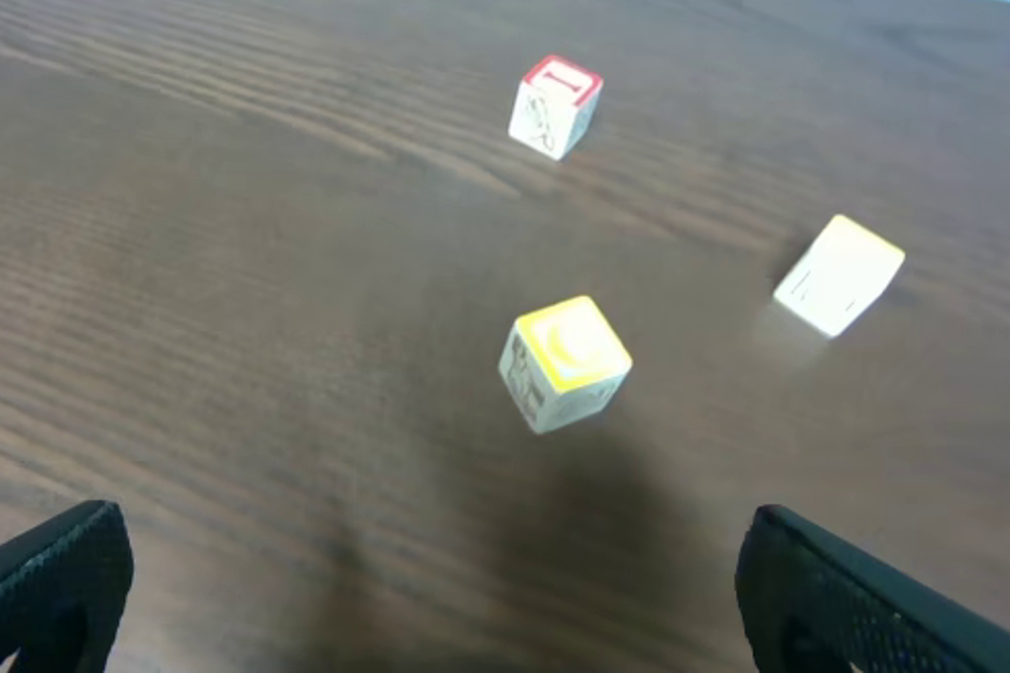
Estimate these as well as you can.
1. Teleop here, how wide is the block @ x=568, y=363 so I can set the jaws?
4.0 cm
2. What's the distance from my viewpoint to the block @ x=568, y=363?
21.2 cm
